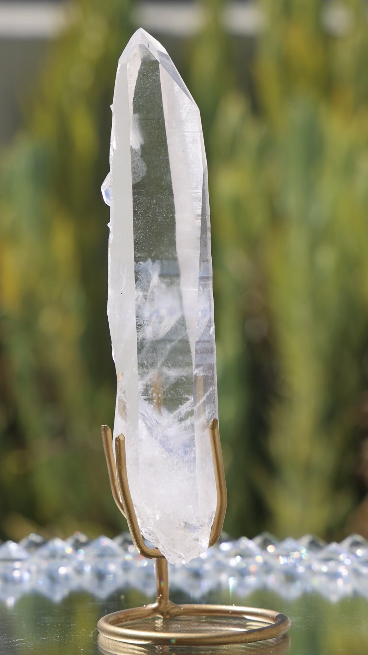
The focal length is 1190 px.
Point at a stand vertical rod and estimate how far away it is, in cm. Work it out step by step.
Pixel: (162, 579)
Opposite edges: (160, 557), (164, 602)
Span in pixels = sqrt((164 - 160)^2 + (602 - 557)^2) = 45 px
Real span ≈ 1.3 cm
Distance = focal length * real span / span in pixels = 1190 * 1.3 / 45 = 34.4 cm
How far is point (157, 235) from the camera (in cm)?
33.4
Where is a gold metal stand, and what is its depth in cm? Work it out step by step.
Pixel: (164, 609)
Opposite edges: (107, 426), (205, 644)
Span in pixels = sqrt((205 - 107)^2 + (644 - 426)^2) = 239 px
Real span ≈ 6.8 cm
Distance = focal length * real span / span in pixels = 1190 * 6.8 / 239 = 33.9 cm
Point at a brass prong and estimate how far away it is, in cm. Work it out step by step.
Pixel: (218, 483)
Opposite edges: (215, 543), (216, 418)
Span in pixels = sqrt((216 - 215)^2 + (543 - 418)^2) = 125 px
Real span ≈ 3.5 cm
Distance = focal length * real span / span in pixels = 1190 * 3.5 / 125 = 33.3 cm
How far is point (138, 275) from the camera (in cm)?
33.4
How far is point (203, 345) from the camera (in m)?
0.338
